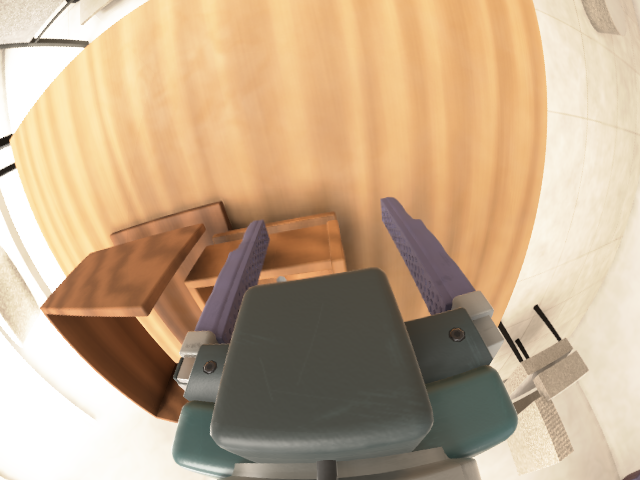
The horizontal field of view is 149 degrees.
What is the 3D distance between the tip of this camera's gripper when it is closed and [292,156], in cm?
8.1

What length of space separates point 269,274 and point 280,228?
0.066m

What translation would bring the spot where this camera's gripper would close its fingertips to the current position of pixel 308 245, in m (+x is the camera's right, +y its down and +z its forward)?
(-0.011, 0.018, 0.006)

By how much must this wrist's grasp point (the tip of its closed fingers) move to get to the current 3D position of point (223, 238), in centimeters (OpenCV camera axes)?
(-9.3, 1.3, 5.2)

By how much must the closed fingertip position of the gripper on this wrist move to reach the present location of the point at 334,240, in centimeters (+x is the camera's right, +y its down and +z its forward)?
(0.8, 1.5, 0.0)

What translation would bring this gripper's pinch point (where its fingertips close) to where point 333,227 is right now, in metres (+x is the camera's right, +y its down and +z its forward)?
(0.008, 0.005, 0.017)

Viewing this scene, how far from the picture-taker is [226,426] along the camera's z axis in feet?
0.082

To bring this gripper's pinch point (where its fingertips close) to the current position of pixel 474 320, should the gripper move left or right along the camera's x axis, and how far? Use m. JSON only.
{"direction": "right", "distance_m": 0.048}

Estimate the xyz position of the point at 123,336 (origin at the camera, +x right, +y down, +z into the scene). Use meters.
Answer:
(-0.246, 0.121, 0.221)

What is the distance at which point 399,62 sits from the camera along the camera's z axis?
0.551 ft

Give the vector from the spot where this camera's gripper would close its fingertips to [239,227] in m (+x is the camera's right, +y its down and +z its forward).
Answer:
(-0.087, 0.001, 0.080)

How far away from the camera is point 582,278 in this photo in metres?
1.474

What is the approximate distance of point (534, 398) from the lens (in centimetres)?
125.5

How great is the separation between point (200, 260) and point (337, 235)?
11.3 centimetres

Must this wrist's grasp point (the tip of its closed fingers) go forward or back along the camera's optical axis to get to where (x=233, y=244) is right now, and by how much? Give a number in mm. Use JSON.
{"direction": "forward", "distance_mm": 29}

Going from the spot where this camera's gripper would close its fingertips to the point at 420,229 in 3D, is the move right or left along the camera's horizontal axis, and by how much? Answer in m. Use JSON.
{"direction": "right", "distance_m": 0.049}

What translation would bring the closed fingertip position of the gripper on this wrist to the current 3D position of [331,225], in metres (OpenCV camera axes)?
(0.006, 0.003, 0.020)

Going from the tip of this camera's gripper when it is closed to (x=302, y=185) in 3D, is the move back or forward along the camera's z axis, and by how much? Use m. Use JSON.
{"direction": "forward", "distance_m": 0.059}

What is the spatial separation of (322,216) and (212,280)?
106 millimetres

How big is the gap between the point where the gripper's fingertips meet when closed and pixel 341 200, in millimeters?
74
